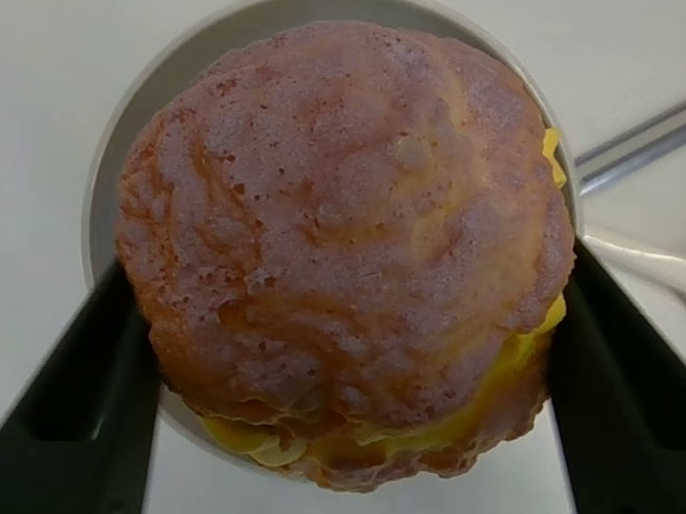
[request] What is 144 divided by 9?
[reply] 16
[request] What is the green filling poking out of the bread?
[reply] The filling poking out is yellow, not green, and looks like cream or custard.
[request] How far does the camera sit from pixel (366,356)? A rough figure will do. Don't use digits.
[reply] Three inches.
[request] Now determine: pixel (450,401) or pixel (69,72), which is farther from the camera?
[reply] Pixel (69,72).
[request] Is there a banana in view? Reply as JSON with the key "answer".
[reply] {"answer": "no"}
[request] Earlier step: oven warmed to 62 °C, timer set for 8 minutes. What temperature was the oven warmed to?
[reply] The oven was warmed to 62 °C.
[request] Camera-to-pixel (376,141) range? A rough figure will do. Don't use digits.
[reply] Three inches.
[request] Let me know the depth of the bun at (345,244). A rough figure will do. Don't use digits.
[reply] Three inches.
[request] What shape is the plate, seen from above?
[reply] round
